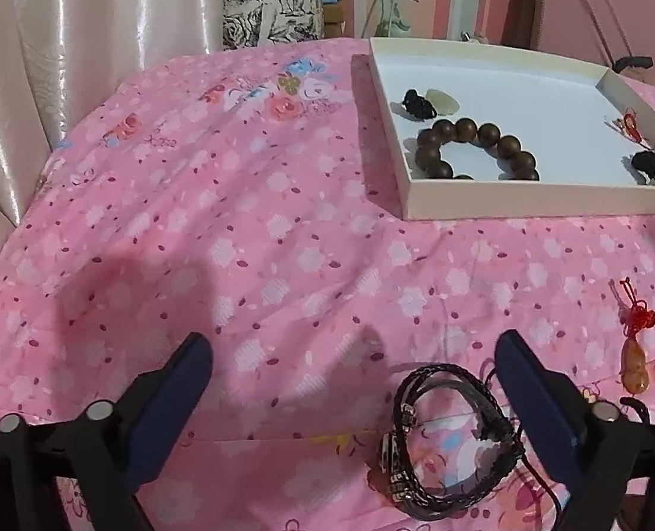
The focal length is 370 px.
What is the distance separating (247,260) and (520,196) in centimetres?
17.0

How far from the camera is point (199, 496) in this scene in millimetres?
132

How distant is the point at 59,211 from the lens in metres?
0.236

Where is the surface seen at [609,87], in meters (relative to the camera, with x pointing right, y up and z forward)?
(0.362, 0.224, 0.324)

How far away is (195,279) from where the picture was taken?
7.77 inches

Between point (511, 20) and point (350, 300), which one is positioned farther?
point (511, 20)

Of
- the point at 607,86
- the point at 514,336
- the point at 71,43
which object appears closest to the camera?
the point at 514,336

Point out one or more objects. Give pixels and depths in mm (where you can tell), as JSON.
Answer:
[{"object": "orange pendant", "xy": [633, 362], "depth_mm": 150}, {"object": "white tray", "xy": [559, 203], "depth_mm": 207}, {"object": "pale stone", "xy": [443, 103], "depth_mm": 287}, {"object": "black cord bracelet", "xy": [446, 445]}, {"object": "bead bracelet", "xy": [476, 152]}, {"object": "pink bed cover", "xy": [263, 274], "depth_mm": 200}]

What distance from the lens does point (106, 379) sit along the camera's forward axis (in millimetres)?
159

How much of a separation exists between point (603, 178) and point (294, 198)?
0.849ft

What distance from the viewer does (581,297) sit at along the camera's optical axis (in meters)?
0.182

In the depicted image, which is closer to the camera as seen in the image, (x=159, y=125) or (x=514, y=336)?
(x=514, y=336)

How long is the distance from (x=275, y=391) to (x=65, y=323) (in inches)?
5.12

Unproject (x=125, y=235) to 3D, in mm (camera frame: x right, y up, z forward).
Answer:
(-121, 16, 195)

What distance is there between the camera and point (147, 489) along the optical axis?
0.434 feet

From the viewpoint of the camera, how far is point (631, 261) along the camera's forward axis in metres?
0.192

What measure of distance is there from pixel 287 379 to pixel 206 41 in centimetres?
51.2

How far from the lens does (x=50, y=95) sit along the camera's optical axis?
0.286 metres
